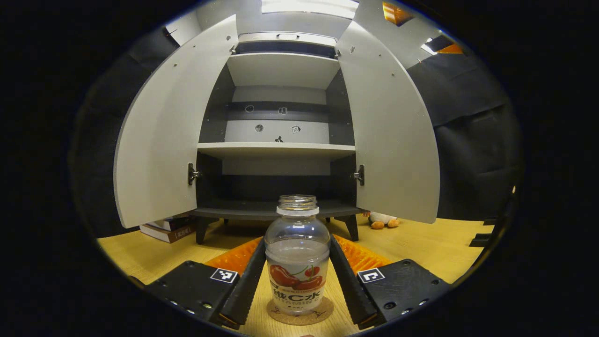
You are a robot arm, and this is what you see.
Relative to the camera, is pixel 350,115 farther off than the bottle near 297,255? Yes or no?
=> yes
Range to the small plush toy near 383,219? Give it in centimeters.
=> roughly 53.1 centimetres
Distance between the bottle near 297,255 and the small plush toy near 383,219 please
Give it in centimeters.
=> roughly 56.7 centimetres
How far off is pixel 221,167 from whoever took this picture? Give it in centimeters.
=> roughly 56.6 centimetres
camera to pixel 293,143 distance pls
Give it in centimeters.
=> roughly 39.4 centimetres
